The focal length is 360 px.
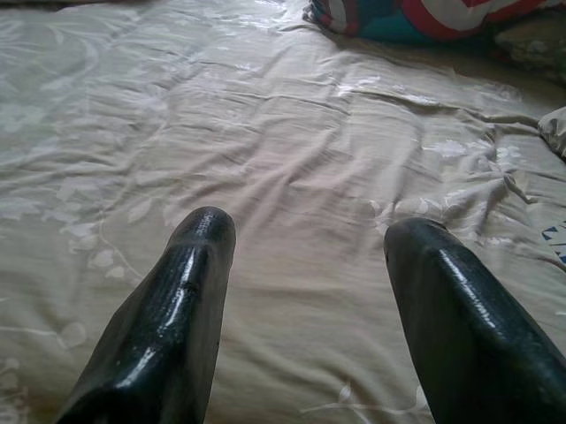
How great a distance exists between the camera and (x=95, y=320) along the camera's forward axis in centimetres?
29.5

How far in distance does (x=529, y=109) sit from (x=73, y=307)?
2.917 ft

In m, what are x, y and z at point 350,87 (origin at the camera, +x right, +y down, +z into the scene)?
(0.127, -0.241, 0.694)

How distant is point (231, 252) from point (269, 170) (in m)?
0.37

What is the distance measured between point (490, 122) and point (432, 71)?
8.02 inches

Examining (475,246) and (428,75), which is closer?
(475,246)

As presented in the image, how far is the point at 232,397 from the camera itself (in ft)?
0.91

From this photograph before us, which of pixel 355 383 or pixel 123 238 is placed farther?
pixel 123 238

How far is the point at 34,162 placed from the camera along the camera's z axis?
0.40 meters

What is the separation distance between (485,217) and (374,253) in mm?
189

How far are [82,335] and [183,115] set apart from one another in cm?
34.1

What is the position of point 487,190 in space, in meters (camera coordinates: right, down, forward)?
(0.295, -0.030, 0.516)

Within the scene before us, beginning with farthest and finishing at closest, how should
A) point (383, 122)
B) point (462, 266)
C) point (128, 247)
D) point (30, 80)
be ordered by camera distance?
1. point (383, 122)
2. point (30, 80)
3. point (128, 247)
4. point (462, 266)

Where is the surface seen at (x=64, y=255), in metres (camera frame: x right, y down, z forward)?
(-0.206, 0.042, 0.331)

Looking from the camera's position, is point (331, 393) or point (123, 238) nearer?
point (331, 393)

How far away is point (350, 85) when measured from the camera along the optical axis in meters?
0.70

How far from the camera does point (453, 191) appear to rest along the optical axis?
20.10 inches

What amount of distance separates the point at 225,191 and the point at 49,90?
12.22 inches

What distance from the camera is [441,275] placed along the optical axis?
7.1cm

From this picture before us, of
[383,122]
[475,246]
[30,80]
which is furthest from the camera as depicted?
[383,122]

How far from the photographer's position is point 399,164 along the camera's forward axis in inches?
21.14

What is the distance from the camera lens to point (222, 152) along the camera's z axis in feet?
1.58

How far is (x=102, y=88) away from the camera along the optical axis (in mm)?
531
